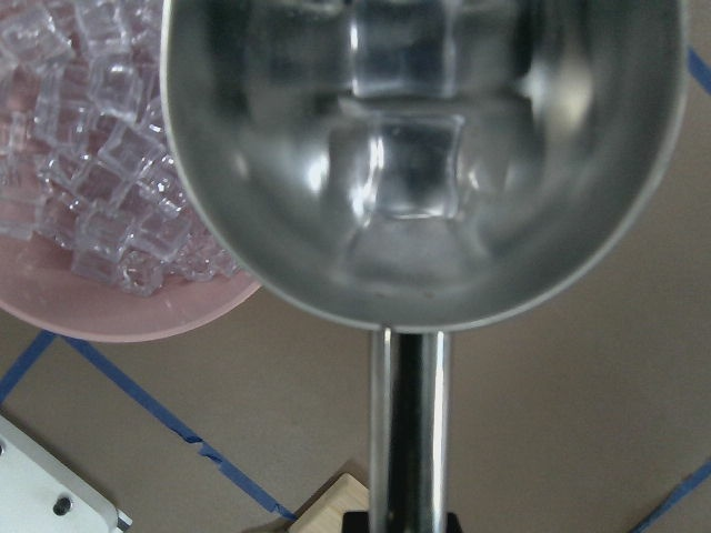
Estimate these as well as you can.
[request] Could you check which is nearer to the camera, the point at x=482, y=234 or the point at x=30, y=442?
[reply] the point at x=482, y=234
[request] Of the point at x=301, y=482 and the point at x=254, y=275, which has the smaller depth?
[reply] the point at x=254, y=275
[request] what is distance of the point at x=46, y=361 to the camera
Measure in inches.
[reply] 13.8in
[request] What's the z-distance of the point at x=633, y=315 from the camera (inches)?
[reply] 13.3in
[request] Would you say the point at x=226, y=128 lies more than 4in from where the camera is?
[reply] yes
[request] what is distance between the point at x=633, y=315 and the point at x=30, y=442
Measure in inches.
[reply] 16.6in
